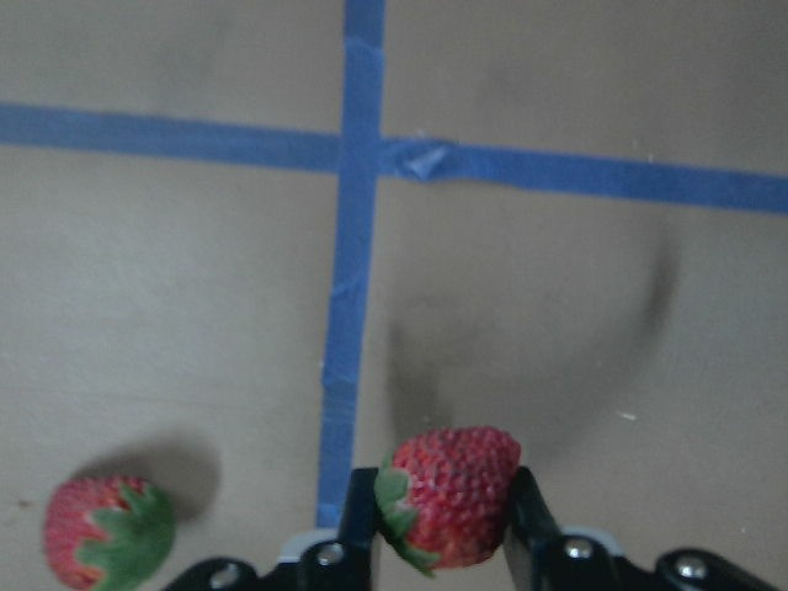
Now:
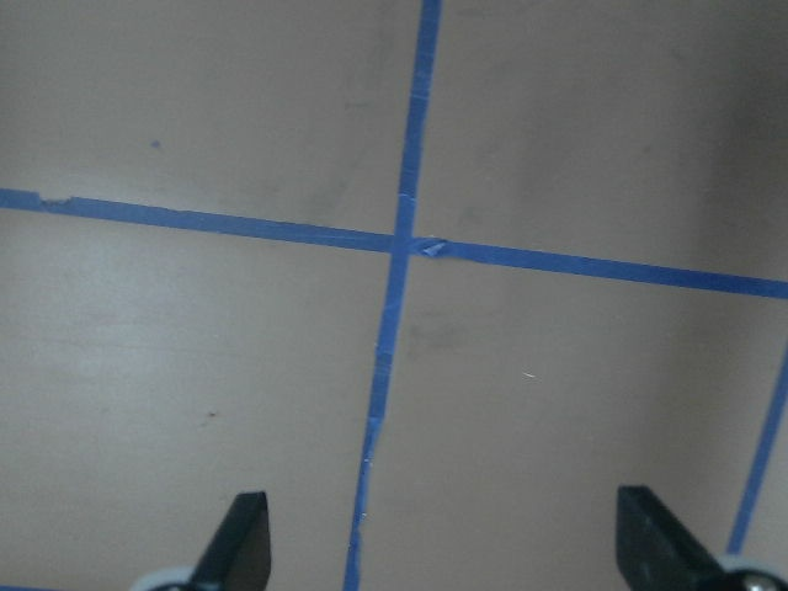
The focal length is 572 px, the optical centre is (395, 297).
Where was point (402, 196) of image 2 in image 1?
[353, 47]
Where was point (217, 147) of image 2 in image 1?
out of view
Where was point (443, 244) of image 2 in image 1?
[443, 151]
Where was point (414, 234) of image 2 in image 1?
[383, 131]
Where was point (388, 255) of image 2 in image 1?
[334, 178]
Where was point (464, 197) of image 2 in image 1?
[489, 44]
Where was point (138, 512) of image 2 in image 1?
out of view
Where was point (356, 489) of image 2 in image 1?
out of view
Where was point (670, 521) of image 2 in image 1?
on the gripper
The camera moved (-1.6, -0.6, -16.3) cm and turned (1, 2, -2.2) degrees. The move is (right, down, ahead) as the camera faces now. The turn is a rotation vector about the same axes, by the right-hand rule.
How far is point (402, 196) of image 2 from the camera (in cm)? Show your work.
In image 1: (353, 47)
Lens distortion: small
Without the rotation = (353, 47) rotated by (-1, -2, 2.2) degrees = (343, 56)
Disparity in y = 56 − 196 = -140 px
Pixels from centre = 56 − 297 = -241 px
Depth = (focal length × move down − pixels from centre × move ahead) ÷ disparity = (572 × (-0.6) − (-241) × (-16.3)) ÷ (-140) = (-343.2 − 3928.3) ÷ (-140) = -4271.5 ÷ (-140) = 30.5 cm
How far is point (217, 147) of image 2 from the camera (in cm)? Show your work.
In image 1: out of view, so can't triangulate
Depth by eye ≈ 29.5 cm
